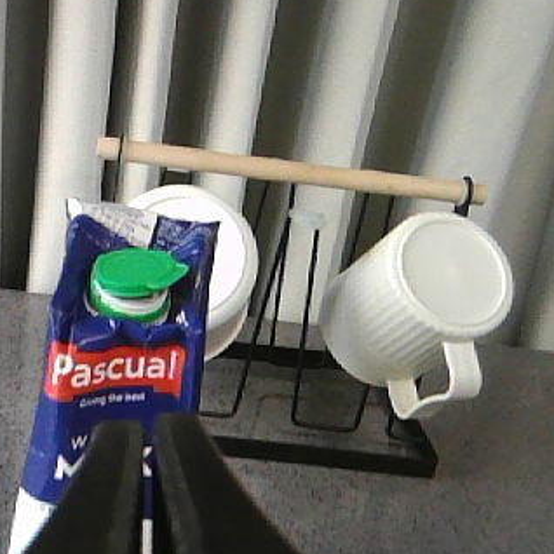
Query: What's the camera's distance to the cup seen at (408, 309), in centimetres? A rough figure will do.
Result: 46
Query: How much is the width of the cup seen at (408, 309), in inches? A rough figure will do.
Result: 5
